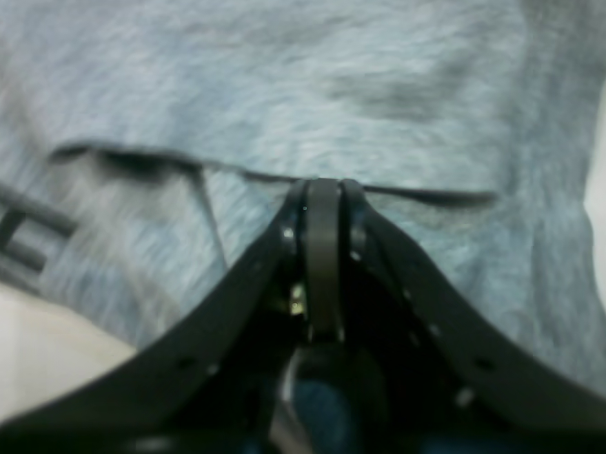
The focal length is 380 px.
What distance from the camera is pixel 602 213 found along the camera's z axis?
0.347 ft

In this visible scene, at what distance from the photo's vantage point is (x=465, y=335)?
59 millimetres

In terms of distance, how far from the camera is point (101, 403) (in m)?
0.05

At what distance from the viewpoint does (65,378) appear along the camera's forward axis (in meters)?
0.14

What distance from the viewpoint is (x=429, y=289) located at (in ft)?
0.23

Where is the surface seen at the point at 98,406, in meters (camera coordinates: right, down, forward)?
(-0.025, 0.022, 0.051)

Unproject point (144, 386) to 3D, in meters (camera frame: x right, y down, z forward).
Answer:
(-0.021, 0.022, 0.055)

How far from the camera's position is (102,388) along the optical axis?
0.06 m

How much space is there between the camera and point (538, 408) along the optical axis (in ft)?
0.15

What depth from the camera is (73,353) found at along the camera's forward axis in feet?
0.45

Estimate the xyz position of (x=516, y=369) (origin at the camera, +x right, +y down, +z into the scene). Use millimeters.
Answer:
(31, 21, 52)

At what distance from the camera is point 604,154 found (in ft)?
0.35
